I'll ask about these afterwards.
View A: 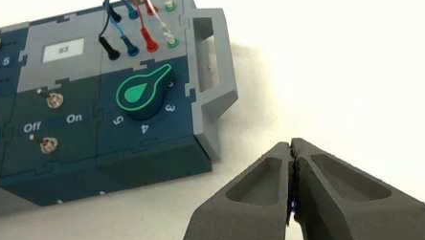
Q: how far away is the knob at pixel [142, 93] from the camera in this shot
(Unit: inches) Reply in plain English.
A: That's 16 inches.
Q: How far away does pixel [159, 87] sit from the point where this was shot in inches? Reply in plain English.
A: Roughly 17 inches.
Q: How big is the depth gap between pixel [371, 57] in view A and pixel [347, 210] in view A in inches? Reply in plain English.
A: About 16 inches.
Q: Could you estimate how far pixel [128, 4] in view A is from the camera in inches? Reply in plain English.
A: 20 inches, roughly.
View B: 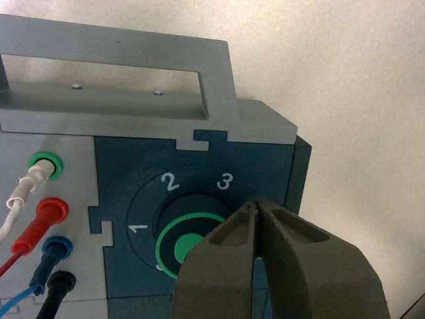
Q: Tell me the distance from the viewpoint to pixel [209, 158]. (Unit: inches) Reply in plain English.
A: It's 6 inches away.
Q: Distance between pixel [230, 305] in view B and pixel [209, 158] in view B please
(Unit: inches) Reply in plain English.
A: About 3 inches, straight-line.
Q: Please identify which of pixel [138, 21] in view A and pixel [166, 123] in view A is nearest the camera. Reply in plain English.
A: Closer: pixel [166, 123] in view A
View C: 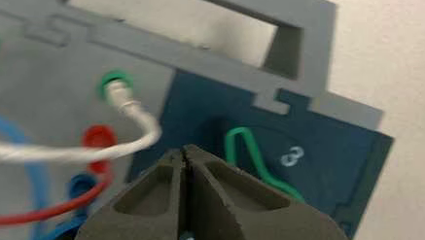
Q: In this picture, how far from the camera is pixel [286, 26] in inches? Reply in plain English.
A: Looks like 8 inches.
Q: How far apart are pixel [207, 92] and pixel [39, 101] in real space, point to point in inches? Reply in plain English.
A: I get 3 inches.
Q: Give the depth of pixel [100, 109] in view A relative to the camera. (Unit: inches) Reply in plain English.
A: Approximately 18 inches.
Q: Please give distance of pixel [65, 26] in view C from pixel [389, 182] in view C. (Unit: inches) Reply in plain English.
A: That's roughly 10 inches.
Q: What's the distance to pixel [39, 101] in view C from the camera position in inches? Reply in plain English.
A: It's 6 inches away.
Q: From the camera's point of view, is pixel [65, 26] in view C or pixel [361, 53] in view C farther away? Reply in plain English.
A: That would be pixel [361, 53] in view C.
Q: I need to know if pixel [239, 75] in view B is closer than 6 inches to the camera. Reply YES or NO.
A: NO
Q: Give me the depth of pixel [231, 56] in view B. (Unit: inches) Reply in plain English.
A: The camera is 8 inches from pixel [231, 56] in view B.
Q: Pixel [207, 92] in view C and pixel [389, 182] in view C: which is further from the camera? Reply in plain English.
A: That would be pixel [389, 182] in view C.
